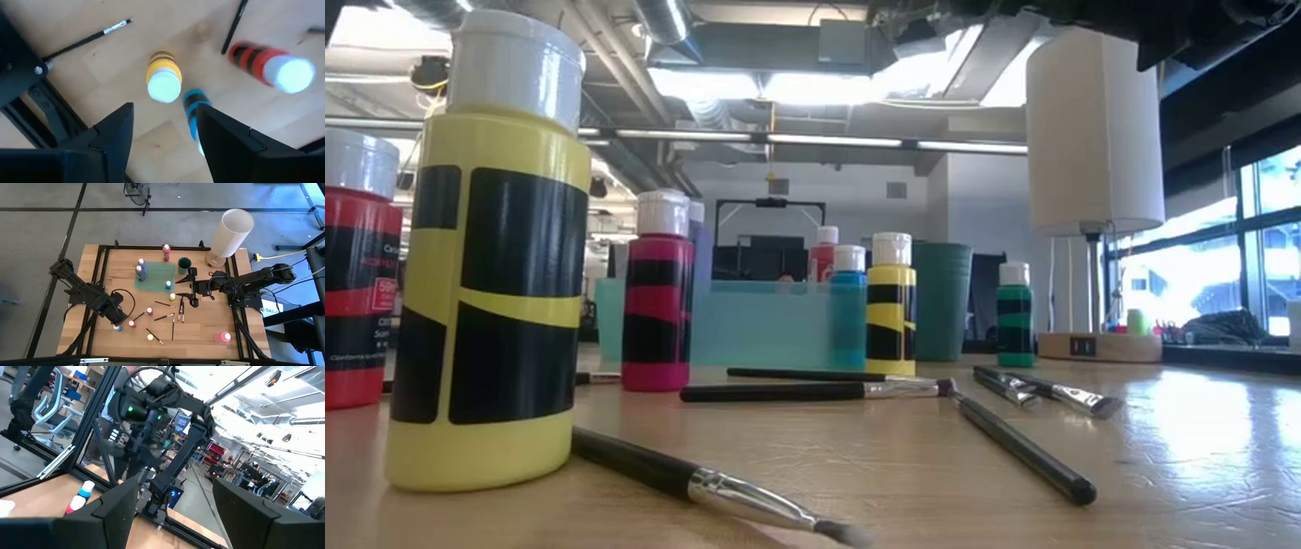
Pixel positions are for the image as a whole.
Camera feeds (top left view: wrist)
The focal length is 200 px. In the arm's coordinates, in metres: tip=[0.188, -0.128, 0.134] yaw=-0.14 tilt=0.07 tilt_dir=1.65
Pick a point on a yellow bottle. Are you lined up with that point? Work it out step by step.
Yellow bottle: pixel (163, 79)
Spot straight below the gripper: (160, 82)
Gap right in the image ≈ 0.004 m
Gap up in the image ≈ 0.003 m
Image right, in the arm's axes = (cos(yaw), sin(yaw)) = (cos(-0.14), sin(-0.14)) = (0.990, -0.140)
Image up, in the arm's axes = (-sin(yaw), cos(yaw)) = (0.140, 0.990)
Move = gap right × image right + gap up × image up = 0.004 × (0.990, -0.140) + 0.003 × (0.140, 0.990) = (0.004, 0.002) m
Target = tip + move = (0.188, -0.128) + (0.004, 0.002) = (0.192, -0.126) m
Length of the move = √(0.004² + 0.002²) = 0.004 m
Lined up (within 0.02 m)? 0.004 < 0.02, so yes
